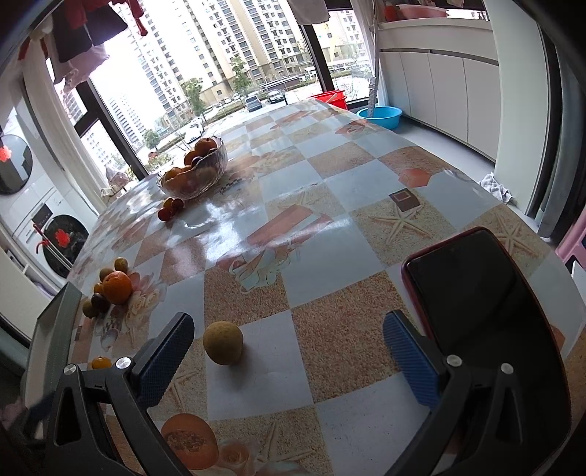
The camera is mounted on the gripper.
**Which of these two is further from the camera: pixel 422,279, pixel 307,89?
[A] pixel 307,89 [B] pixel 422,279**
[A] pixel 307,89

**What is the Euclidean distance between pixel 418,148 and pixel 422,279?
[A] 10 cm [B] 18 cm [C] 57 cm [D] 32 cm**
[B] 18 cm

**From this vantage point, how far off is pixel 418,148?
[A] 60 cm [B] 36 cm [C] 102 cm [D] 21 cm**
[D] 21 cm

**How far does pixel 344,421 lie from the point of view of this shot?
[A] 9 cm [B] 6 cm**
[A] 9 cm

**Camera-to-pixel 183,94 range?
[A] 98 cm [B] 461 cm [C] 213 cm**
[C] 213 cm

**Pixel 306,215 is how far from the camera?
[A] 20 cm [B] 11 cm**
[A] 20 cm

